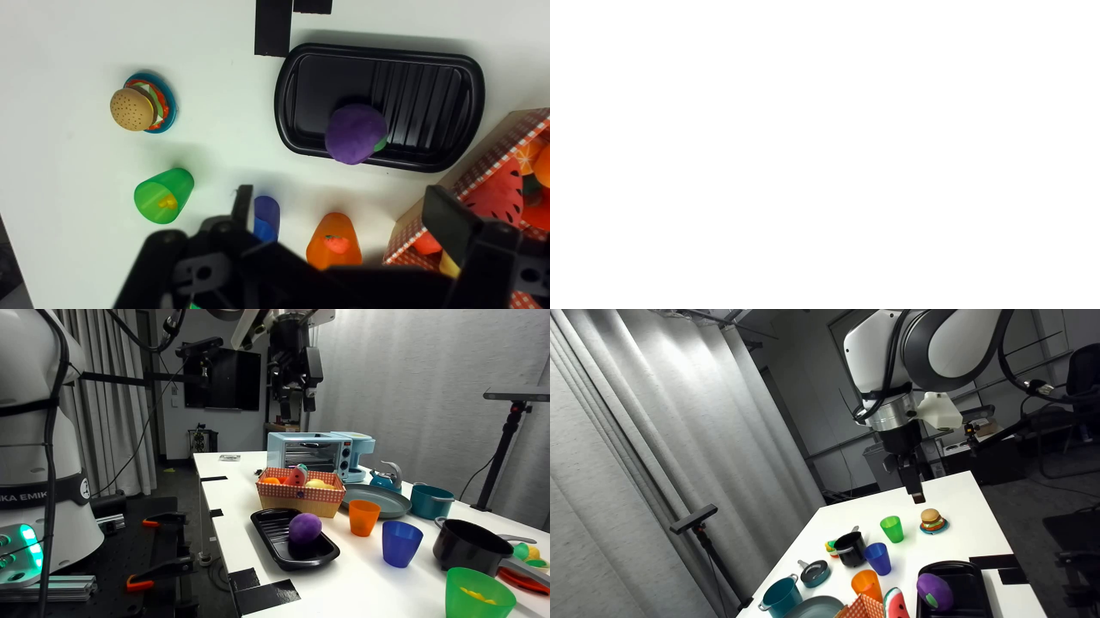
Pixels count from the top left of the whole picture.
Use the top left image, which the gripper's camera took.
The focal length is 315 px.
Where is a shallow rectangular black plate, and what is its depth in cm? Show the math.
Pixel: (335, 77)
Opposite edges: (274, 100), (482, 116)
Span in pixels = √((482 − 274)² + (116 − 100)²) = 209 px
Real span ≈ 26.0 cm
Distance from the camera = focal length × real span / span in pixels = 315 × 26.0 / 209 = 39.2 cm
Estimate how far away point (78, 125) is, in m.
0.572
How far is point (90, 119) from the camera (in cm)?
56.1
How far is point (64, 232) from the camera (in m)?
0.692
